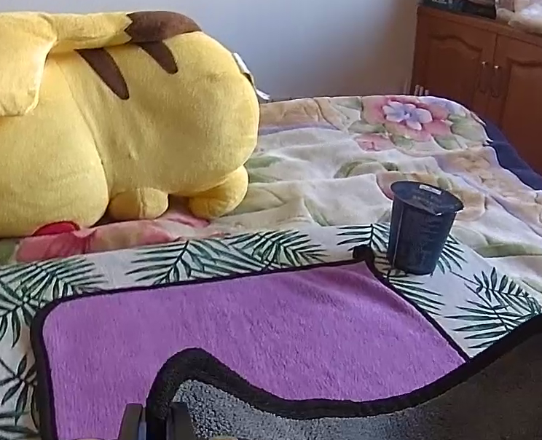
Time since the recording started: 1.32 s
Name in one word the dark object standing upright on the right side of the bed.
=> Cup
How far into the scene is the spot at (503, 70), counting from the camera?
=> Roughly 58.7 inches.
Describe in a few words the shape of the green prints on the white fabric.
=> Palm leaf shapes
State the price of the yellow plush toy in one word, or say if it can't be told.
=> Unknown
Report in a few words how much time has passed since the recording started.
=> 1.32 s
